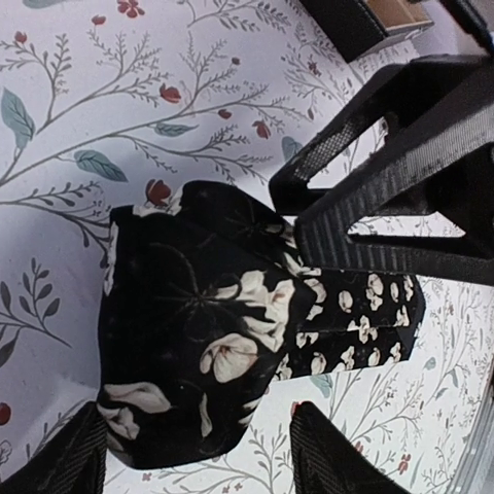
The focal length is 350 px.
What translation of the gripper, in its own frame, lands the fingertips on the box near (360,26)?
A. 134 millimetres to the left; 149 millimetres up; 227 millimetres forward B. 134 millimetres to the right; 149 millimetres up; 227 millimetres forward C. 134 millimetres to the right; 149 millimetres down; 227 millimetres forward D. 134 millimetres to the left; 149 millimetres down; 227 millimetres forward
B.
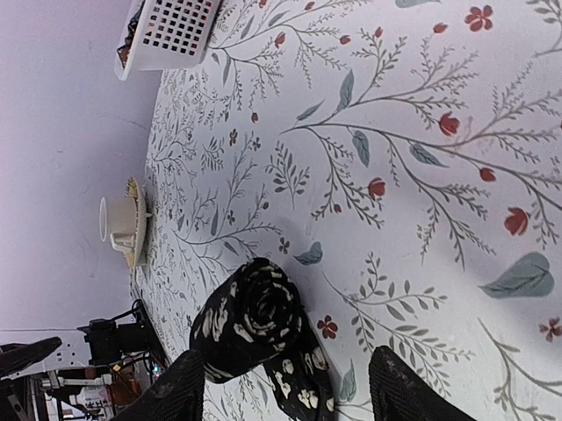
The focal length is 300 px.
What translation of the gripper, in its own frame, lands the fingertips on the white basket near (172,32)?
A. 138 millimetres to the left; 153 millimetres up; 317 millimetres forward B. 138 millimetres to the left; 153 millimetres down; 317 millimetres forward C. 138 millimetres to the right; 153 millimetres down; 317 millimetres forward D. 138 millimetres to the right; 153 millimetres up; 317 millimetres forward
A.
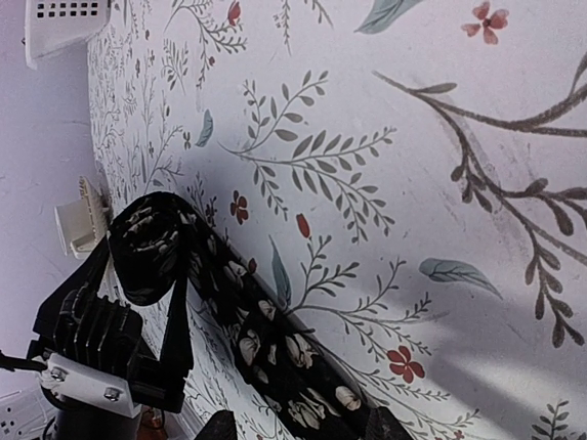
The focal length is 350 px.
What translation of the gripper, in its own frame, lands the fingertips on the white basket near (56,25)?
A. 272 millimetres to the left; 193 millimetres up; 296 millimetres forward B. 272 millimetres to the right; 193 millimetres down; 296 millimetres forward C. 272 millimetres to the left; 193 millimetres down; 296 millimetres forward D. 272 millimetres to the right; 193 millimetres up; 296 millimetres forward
A.
